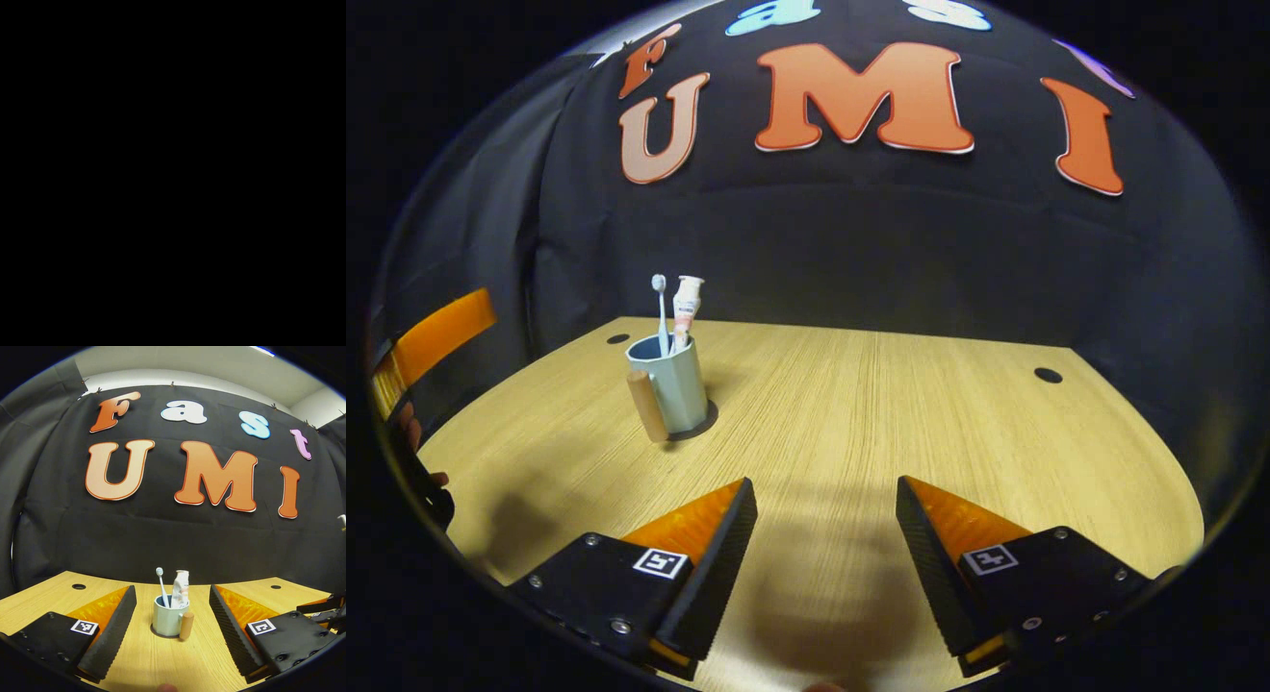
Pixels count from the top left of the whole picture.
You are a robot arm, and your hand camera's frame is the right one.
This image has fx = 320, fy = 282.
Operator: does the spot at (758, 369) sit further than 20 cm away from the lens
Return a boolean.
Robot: True
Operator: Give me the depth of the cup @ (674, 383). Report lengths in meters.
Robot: Maybe 0.318 m.
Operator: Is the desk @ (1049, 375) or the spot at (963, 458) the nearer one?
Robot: It looks like the spot at (963, 458) is nearer.
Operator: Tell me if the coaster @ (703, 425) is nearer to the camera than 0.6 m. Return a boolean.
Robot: True
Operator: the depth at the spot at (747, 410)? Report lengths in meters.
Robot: It's roughly 0.407 m from the lens.
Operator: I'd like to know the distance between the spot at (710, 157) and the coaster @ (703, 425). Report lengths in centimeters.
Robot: Estimated: 52.3 cm.
